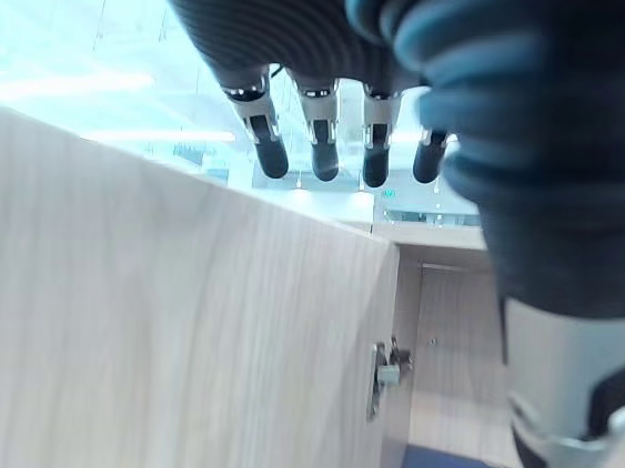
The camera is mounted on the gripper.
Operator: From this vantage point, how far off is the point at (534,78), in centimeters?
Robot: Approximately 5.0 centimeters
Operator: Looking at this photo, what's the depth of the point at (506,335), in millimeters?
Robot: Approximately 73 millimeters
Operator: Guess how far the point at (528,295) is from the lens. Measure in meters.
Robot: Approximately 0.065 meters
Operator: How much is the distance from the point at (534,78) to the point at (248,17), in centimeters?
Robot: Approximately 6.6 centimeters
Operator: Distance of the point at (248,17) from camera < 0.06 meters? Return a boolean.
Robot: False
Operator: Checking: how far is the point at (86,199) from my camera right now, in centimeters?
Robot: Approximately 7.7 centimeters
